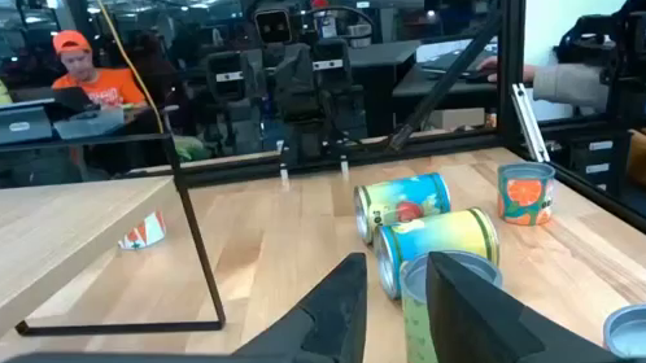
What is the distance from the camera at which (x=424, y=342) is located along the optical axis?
0.838 ft

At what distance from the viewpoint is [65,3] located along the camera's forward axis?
3272mm

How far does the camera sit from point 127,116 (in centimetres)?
229.0

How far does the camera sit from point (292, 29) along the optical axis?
568 mm

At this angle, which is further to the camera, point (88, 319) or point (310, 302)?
point (88, 319)

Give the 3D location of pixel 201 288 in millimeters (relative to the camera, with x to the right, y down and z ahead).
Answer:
(-127, 113, 450)

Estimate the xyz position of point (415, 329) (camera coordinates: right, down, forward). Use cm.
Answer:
(5.9, 9.3, 25.7)

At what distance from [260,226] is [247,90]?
0.185 meters

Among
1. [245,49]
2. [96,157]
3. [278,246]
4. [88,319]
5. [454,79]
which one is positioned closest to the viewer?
[88,319]

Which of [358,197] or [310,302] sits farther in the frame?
[358,197]

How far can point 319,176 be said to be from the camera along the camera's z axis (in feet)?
2.400

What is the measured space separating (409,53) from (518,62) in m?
0.542

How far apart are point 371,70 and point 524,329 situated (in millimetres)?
1067

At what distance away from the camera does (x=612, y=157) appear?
744 millimetres

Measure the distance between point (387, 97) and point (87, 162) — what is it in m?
2.414

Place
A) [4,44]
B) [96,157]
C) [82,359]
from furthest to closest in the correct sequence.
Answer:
[4,44], [96,157], [82,359]

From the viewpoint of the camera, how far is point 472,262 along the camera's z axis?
0.912 ft

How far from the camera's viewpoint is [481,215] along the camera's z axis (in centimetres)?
37.9

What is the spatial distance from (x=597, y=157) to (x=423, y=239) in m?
0.579

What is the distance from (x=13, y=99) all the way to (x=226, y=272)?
2.324 metres

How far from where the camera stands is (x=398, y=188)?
1.547 ft

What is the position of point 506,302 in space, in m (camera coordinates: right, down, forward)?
(0.033, 0.022, 0.073)

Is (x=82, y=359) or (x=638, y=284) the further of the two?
(x=638, y=284)
